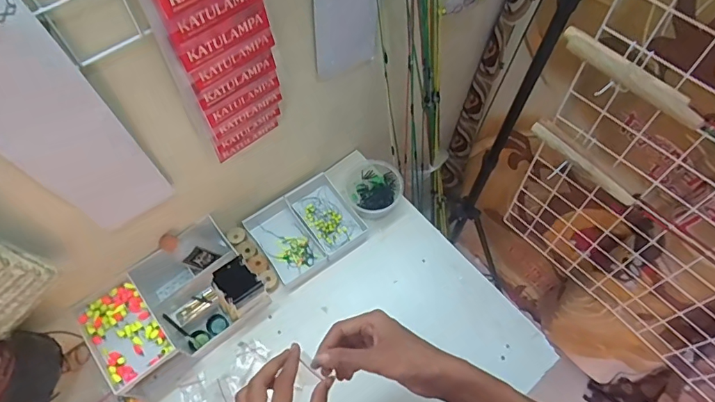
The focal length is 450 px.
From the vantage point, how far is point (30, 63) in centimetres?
34.4

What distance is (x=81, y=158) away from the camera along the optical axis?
444 millimetres

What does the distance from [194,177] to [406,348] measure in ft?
1.534

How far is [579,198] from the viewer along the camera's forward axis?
82.5cm

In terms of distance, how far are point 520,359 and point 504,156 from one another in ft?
1.791

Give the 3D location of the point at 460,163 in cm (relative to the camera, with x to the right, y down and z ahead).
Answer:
(28.4, -10.4, 123.8)

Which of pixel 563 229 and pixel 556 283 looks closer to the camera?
pixel 563 229

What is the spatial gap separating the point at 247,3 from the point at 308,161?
0.398 meters

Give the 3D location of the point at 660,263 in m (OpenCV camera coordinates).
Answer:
(0.530, 0.110, 0.790)

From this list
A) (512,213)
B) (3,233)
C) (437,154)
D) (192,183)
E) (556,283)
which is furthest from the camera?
(556,283)

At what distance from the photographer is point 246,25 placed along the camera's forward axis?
1.472 feet

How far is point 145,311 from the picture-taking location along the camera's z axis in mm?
638

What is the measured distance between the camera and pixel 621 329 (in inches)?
40.65

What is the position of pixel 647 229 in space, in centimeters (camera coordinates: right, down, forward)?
(48.1, 4.7, 74.7)

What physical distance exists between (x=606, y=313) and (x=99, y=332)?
1001mm

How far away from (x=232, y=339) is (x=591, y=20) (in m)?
0.695

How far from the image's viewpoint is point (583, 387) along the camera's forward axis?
130.5 centimetres

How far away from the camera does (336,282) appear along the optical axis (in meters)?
0.746

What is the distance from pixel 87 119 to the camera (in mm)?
415

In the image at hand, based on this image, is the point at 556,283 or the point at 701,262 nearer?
the point at 701,262

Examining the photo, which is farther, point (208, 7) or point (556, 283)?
point (556, 283)

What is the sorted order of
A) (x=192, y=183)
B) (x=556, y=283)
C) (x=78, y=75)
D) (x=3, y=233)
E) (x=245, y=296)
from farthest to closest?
(x=556, y=283)
(x=192, y=183)
(x=245, y=296)
(x=3, y=233)
(x=78, y=75)

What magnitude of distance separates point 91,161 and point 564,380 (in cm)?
136.1
